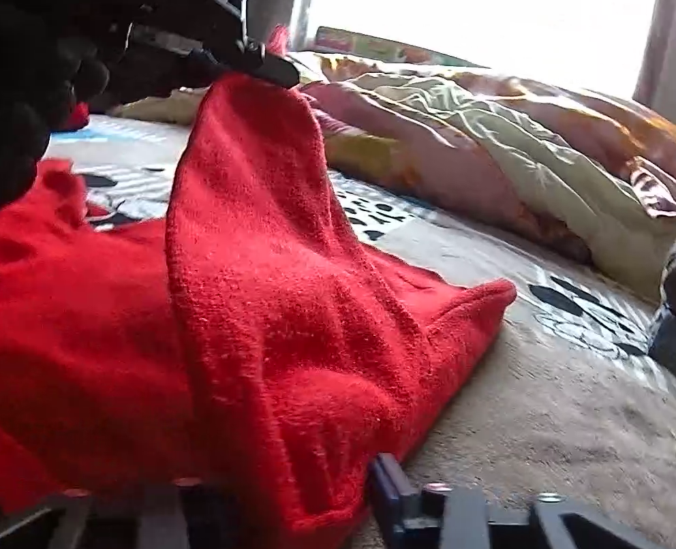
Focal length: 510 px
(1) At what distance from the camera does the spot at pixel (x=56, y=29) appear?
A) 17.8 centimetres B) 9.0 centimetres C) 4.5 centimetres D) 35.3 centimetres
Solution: A) 17.8 centimetres
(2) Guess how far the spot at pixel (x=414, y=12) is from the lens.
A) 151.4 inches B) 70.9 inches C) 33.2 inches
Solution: B) 70.9 inches
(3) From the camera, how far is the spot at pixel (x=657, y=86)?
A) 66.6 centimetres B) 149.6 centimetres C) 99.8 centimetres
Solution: B) 149.6 centimetres
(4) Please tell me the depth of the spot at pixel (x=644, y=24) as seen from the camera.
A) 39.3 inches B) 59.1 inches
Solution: B) 59.1 inches
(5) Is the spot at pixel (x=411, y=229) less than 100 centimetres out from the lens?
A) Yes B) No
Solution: A) Yes
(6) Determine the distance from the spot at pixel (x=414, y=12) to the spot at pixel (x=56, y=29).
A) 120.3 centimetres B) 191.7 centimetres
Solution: B) 191.7 centimetres
